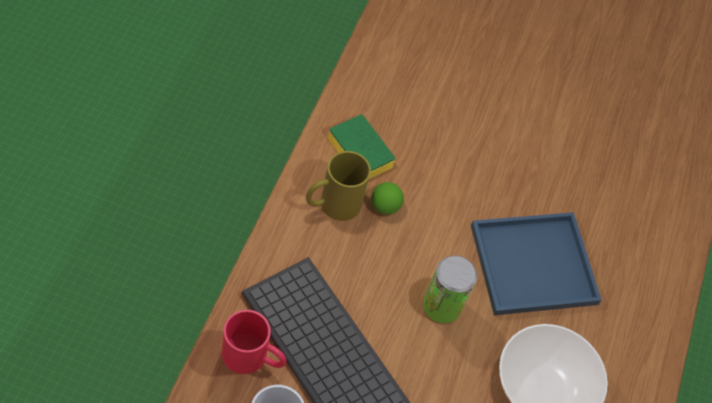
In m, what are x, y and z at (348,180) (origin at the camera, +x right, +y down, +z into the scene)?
(-0.012, -0.037, 1.915)

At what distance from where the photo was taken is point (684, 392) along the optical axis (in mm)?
2844

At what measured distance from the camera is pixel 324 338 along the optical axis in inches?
69.42

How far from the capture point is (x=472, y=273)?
1740 mm

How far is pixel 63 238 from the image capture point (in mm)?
2830

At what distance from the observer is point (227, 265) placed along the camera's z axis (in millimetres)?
2853

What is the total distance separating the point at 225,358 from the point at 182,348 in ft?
3.380

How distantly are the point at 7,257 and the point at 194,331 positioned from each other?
51.4 cm

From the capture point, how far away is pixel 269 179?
9.884 ft

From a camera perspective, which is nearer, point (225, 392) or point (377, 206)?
point (225, 392)

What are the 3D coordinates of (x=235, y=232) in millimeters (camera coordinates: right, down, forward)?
(-319, 83, 2908)

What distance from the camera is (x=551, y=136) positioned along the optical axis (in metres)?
2.064

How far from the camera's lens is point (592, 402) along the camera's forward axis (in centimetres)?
174.6

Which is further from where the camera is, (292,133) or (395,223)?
(292,133)

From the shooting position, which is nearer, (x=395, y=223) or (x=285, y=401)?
(x=285, y=401)

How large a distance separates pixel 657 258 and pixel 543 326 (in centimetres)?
30.5

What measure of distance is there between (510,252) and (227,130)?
1.357m
